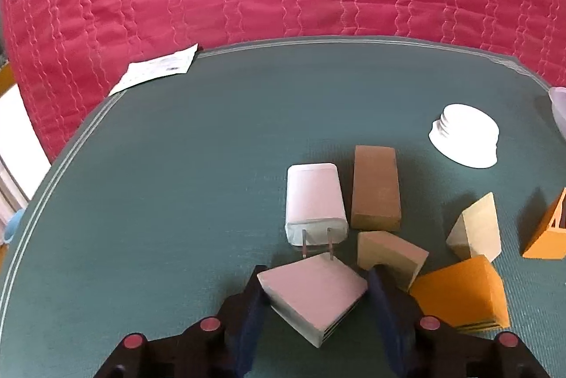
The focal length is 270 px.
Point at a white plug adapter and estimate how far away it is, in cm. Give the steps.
Position in the image: (315, 206)
Endpoints: (285, 206), (343, 203)
Size in the image = sqrt((343 - 285)**2 + (206 - 203)**2) = 58 px
True size ~ 2.9 cm
Depth = focal length * true size / size in the image = 270 * 2.9 / 58 = 13.5 cm
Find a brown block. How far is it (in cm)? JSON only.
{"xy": [375, 189], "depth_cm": 15.2}
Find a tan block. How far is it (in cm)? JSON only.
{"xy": [391, 255], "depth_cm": 11.2}
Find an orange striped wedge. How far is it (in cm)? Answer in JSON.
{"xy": [555, 228], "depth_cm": 11.1}
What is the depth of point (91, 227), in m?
0.149
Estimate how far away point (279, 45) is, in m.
0.373
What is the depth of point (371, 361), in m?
0.103
